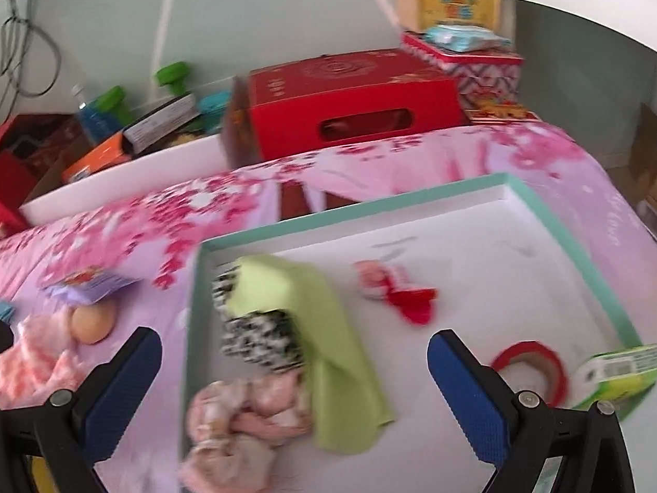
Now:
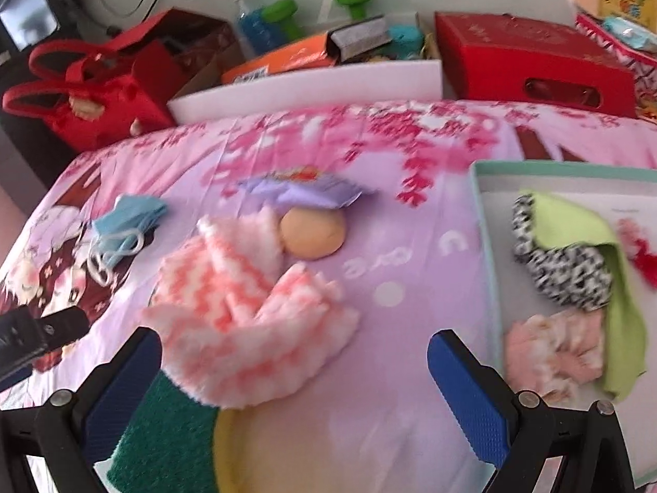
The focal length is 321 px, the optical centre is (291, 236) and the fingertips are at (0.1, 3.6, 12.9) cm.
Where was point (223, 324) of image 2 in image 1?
[30, 396]
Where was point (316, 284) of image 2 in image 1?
[72, 365]
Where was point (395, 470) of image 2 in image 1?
out of view
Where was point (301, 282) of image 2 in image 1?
[64, 364]
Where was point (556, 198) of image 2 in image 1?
[268, 261]
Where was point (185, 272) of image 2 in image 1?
[10, 362]
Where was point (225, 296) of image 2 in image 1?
[31, 377]
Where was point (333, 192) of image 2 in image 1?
[93, 290]
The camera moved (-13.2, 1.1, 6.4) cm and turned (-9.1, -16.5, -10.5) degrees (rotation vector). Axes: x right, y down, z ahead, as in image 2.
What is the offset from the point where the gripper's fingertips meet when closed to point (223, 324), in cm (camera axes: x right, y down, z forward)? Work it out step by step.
In image 1: (30, 396)
Lens distortion: too large to triangulate
Depth ≈ 18.6 cm
Right of the camera ≈ -4.1 cm
Down from the camera ≈ 5.3 cm
Offset = (right, down, depth) − fingertips = (-4.1, 5.3, 18.6) − (0.1, 3.6, 12.9) = (-4.2, 1.7, 5.7) cm
Between the fingers? no
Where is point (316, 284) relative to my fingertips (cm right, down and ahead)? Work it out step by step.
In image 1: (72, 365)
Lens distortion: too large to triangulate
Depth ≈ 17.9 cm
Right of the camera = (x − centre x) × depth ÷ focal length = (316 − 291) × 17.9 ÷ 321 = 1.4 cm
Down from the camera = (y − centre y) × depth ÷ focal length = (284 − 236) × 17.9 ÷ 321 = 2.7 cm
Offset = (right, down, depth) − fingertips = (1.4, 2.7, 17.9) − (0.1, 3.6, 12.9) = (1.3, -0.9, 5.0) cm
Between the fingers? no
